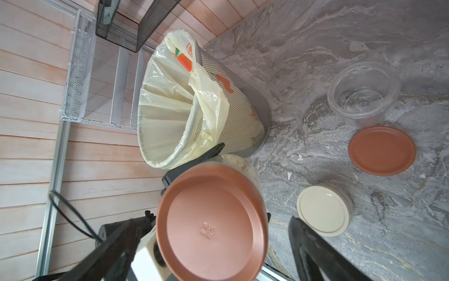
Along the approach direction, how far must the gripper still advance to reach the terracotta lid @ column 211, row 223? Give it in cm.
1.0 cm forward.
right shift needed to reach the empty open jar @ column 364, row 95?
Yep.
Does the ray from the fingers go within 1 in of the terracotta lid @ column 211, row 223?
Yep.
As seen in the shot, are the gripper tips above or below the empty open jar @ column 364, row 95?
Below.
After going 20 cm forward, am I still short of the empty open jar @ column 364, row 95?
Yep.
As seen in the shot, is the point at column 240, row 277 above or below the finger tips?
Below.
